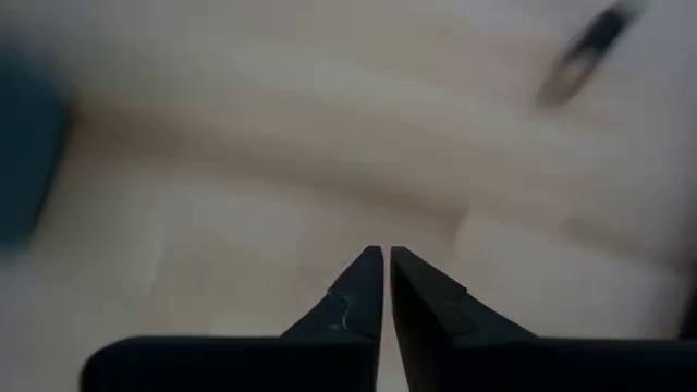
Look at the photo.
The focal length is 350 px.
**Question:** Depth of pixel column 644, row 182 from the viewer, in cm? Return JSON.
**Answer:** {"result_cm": 17.1}

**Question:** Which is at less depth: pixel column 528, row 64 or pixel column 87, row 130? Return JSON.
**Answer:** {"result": "pixel column 528, row 64"}

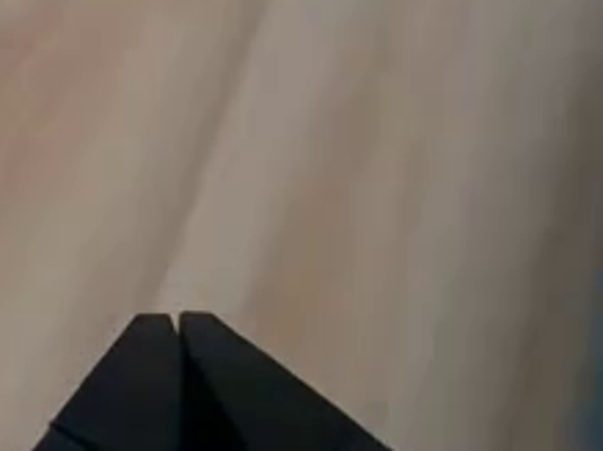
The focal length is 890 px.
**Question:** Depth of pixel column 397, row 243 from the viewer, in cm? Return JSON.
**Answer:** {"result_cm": 24.1}

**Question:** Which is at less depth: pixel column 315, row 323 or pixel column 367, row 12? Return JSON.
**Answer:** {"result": "pixel column 315, row 323"}

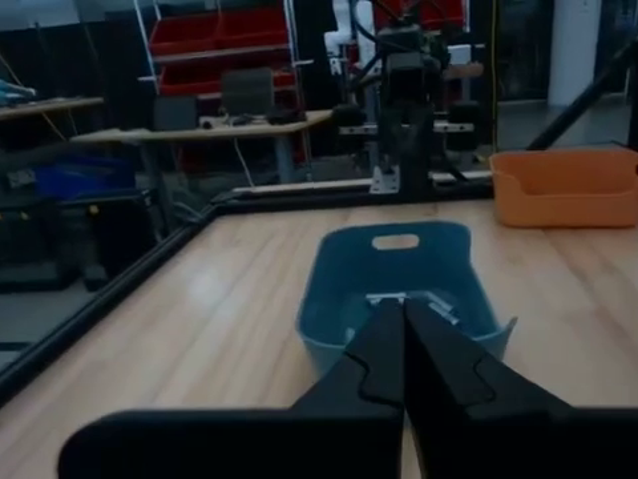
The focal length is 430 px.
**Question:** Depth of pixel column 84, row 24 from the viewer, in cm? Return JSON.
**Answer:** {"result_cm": 390.3}

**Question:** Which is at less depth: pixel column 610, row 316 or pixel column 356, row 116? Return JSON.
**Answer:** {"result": "pixel column 610, row 316"}

